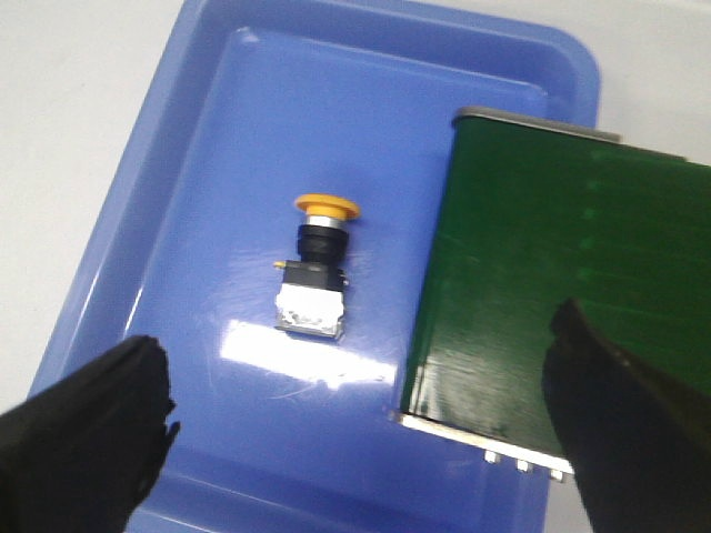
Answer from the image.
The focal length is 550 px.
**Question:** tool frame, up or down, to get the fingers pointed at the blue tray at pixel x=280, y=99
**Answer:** Up

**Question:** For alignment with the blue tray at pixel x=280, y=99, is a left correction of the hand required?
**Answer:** Yep

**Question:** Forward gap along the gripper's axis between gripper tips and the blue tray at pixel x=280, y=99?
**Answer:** About 262 millimetres

